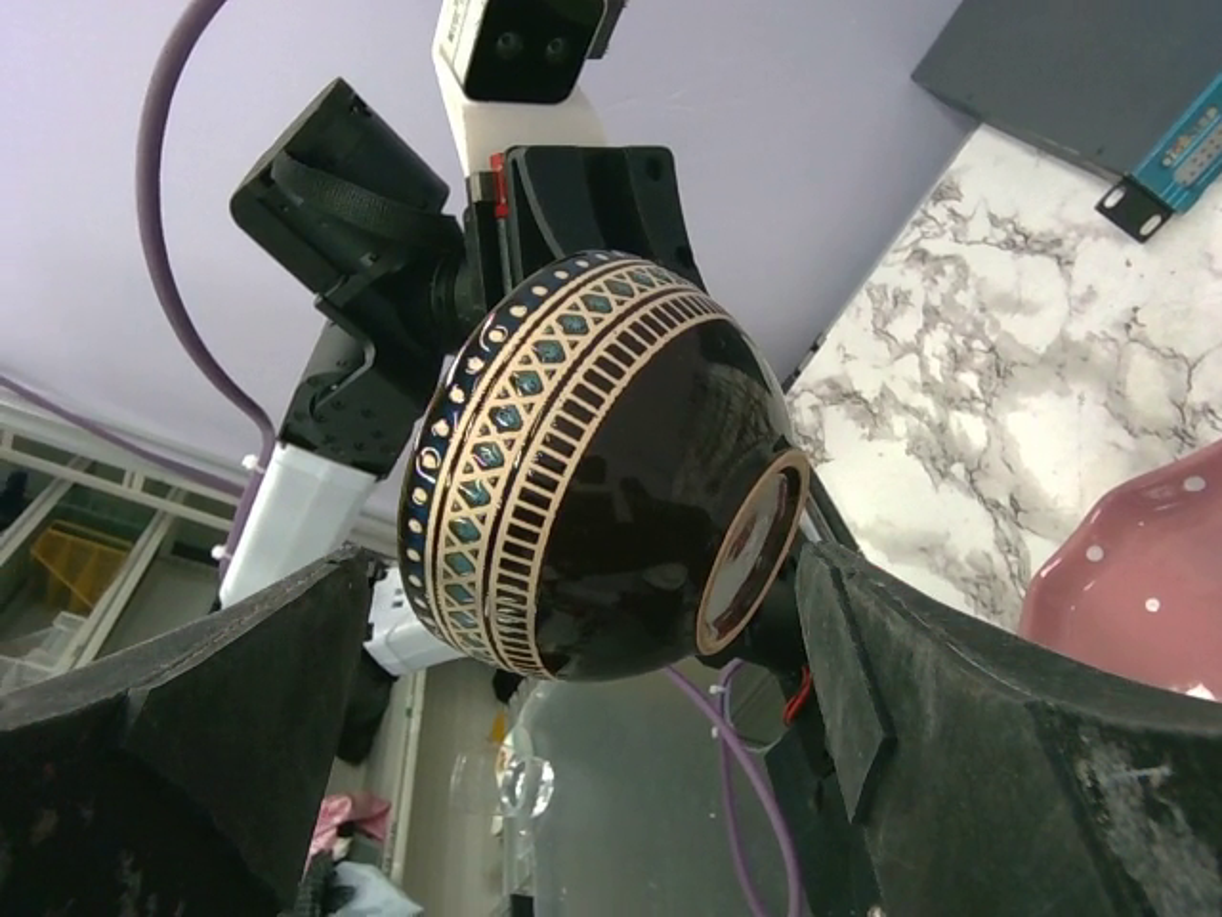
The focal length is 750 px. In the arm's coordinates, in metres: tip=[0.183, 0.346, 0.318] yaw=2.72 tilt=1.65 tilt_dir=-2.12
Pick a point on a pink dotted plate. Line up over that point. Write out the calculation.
Pink dotted plate: pixel (1127, 600)
Going straight down, the gripper lands at: (587, 562)
Offset right in the picture ≈ 0.001 m
Offset up in the picture ≈ 0.093 m (measured parallel to the ground, though from here the point appears below the landing spot)
Picture right, in the arm's axes = (cos(yaw), sin(yaw)) = (cos(2.72), sin(2.72)) = (-0.912, 0.409)
Picture up, in the arm's axes = (-sin(yaw), cos(yaw)) = (-0.409, -0.912)
Move = offset right * picture right + offset up * picture up = 0.001 * (-0.912, 0.409) + 0.093 * (-0.409, -0.912) = (-0.039, -0.084) m
Goal = tip + move = (0.183, 0.346) + (-0.039, -0.084) = (0.144, 0.262) m
Distance to move = sqrt((-0.039)^2 + (-0.084)^2) = 0.093 m
Lined up already (within 0.02 m)? 0.093 >= 0.02, so no
